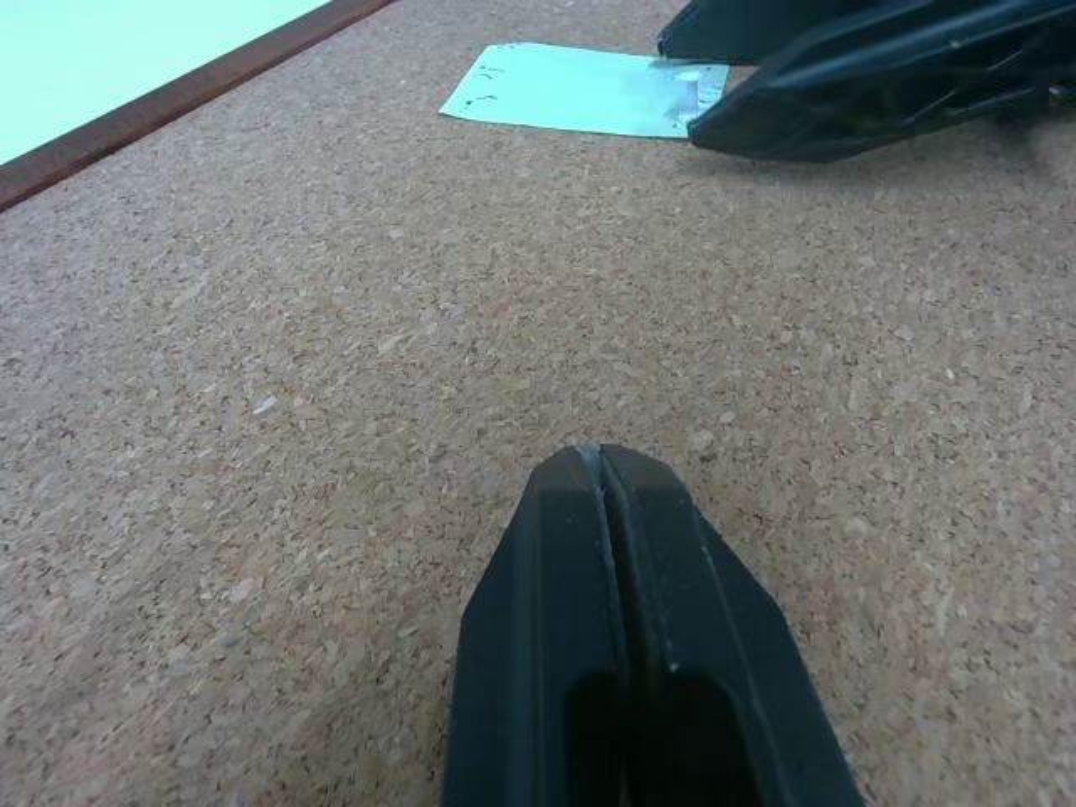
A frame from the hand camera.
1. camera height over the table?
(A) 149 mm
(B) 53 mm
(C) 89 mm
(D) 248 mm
C
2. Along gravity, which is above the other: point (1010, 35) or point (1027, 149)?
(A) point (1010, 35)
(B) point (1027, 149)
A
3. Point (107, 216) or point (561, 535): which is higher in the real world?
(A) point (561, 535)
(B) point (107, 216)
A
